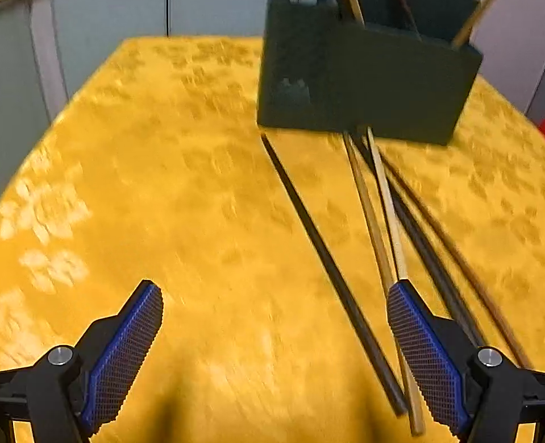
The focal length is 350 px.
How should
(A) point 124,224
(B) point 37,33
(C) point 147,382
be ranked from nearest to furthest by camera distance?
(C) point 147,382 → (A) point 124,224 → (B) point 37,33

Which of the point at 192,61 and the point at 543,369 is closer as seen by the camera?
the point at 543,369

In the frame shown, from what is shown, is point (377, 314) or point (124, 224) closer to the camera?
point (377, 314)

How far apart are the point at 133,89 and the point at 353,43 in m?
0.250

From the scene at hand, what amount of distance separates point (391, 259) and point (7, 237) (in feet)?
0.897

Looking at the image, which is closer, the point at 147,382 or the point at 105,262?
the point at 147,382

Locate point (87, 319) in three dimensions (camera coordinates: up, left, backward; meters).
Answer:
(-0.057, 0.104, -0.174)

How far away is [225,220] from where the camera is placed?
0.785ft

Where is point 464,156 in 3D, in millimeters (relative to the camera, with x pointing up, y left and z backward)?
(67, -209, -335)

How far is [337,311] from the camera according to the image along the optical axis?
0.199 meters

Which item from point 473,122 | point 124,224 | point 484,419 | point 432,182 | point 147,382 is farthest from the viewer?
point 473,122

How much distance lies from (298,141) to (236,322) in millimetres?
186

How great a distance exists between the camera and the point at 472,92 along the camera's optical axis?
47.9 cm

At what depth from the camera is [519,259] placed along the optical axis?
238 mm

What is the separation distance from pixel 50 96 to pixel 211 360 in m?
1.151

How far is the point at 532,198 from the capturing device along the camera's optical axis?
0.982ft

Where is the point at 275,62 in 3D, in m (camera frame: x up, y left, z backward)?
(0.133, -0.002, -0.275)

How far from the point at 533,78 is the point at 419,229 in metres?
0.922

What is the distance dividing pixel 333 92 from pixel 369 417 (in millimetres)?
257

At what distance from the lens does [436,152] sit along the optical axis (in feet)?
1.091

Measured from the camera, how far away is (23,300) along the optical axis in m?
0.172

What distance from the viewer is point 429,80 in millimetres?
282

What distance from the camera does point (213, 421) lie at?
0.148m
